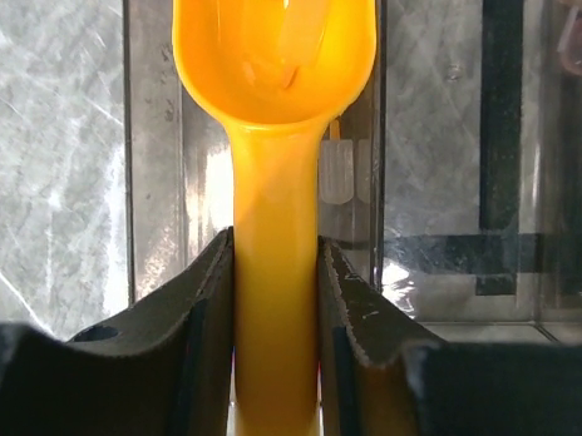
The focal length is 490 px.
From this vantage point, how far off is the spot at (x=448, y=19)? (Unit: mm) 200 mm
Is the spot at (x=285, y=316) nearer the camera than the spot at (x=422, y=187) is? Yes
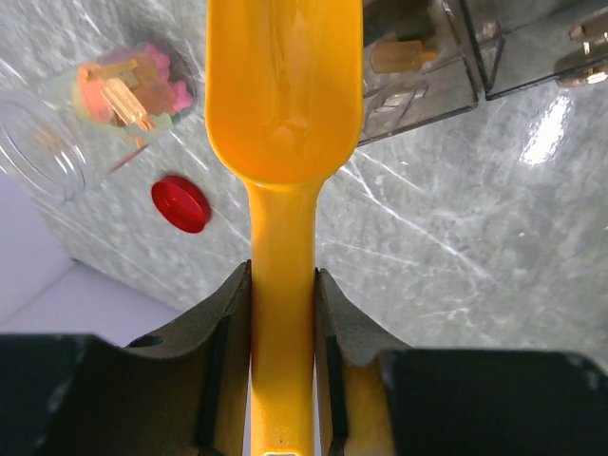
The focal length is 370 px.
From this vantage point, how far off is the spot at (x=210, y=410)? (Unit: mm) 68 mm
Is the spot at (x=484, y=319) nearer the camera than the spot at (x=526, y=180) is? No
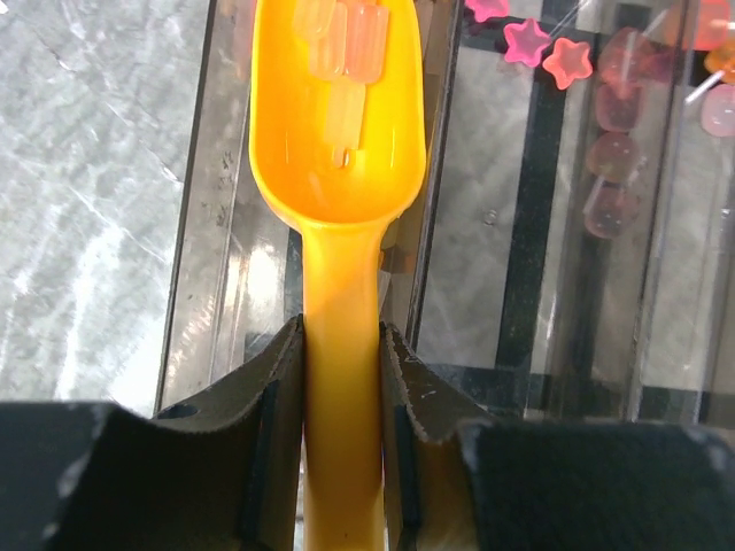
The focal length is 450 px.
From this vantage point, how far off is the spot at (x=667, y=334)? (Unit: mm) 215 mm
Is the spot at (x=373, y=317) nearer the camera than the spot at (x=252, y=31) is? Yes
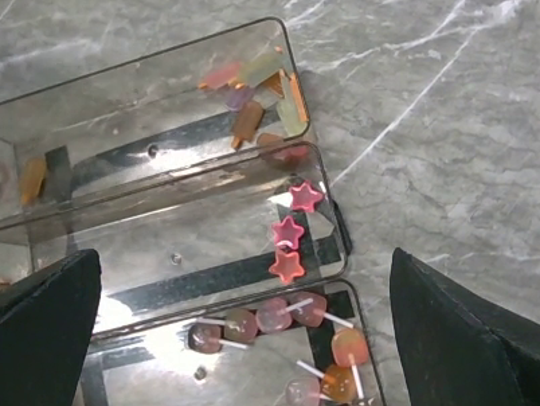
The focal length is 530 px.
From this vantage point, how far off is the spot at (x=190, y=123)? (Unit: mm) 378 mm
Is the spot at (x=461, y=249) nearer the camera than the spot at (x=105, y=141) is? Yes
